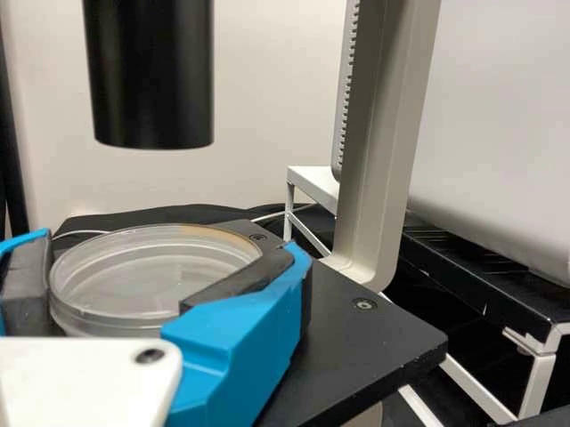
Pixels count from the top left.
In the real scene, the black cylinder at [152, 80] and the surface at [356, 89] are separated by 14 centimetres, point to point.
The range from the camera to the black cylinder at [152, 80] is 14 centimetres.
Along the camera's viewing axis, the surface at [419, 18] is 21 centimetres out.
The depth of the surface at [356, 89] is 24 centimetres.
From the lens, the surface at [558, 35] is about 25 centimetres away.
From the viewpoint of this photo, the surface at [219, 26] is 77 centimetres away.
